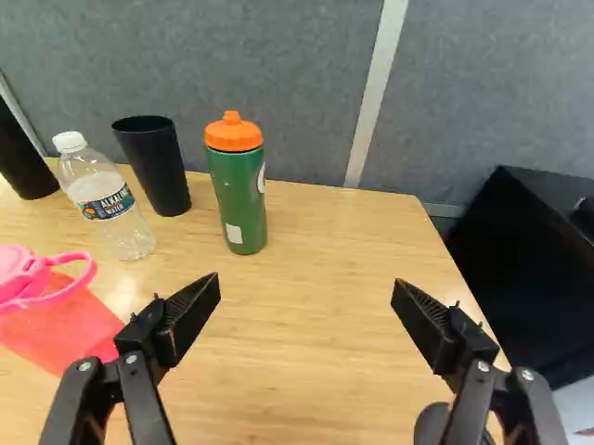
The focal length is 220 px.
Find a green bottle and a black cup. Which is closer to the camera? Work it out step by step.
Green bottle: at (238, 199), depth: about 30.7 cm
Black cup: at (156, 168), depth: about 36.9 cm
Compare the depths: 30.7 < 36.9
Closer: green bottle
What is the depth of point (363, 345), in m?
0.291
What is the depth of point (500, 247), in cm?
50.6
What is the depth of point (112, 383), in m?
0.099
